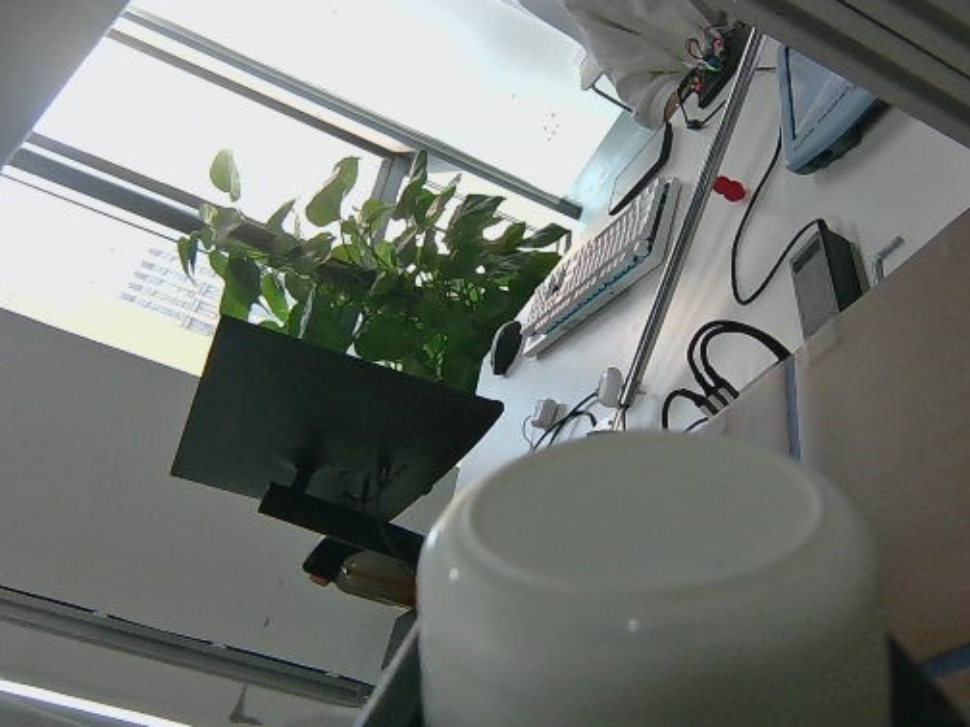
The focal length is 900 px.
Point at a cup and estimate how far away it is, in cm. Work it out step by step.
Pixel: (651, 604)
Opposite edges: (420, 609), (878, 609)
Span in the image = 878 - 420 = 458 px
Actual span ≈ 6.1 cm
Distance = focal length · actual span / span in the image = 900 · 6.1 / 458 = 12.0 cm
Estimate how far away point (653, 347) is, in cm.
99.5
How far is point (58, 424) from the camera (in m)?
2.37
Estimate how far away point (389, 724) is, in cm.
11.6
